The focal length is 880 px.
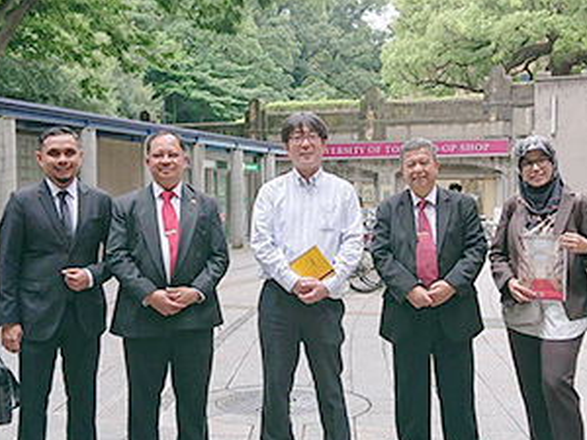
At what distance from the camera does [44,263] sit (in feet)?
14.3

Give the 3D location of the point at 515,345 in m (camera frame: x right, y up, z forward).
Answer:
(1.16, -0.66, 4.61)

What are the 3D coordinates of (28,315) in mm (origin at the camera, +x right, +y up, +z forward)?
(-1312, -475, 4327)

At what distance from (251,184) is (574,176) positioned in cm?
1060

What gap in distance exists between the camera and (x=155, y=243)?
177 inches

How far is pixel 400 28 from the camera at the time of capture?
133ft

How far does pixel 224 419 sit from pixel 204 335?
1711mm

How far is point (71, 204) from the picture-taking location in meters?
4.50

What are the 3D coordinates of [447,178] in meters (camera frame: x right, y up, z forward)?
(6.36, 1.70, 36.56)

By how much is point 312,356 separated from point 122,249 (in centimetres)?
115

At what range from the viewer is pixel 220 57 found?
152 feet

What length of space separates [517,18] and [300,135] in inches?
1287

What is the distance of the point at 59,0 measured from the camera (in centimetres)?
2217

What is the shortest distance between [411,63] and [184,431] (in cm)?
3602

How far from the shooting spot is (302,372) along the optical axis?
805 centimetres

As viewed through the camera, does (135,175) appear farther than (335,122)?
No

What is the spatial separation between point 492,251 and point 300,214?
3.37 ft

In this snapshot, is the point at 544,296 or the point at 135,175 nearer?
the point at 544,296

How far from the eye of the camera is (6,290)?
4.33m

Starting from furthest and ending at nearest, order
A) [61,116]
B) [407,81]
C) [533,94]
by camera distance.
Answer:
[407,81] → [533,94] → [61,116]

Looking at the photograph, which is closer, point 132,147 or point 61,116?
point 61,116

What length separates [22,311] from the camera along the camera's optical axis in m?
4.35

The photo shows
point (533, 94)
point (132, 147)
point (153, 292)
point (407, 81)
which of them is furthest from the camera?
point (407, 81)
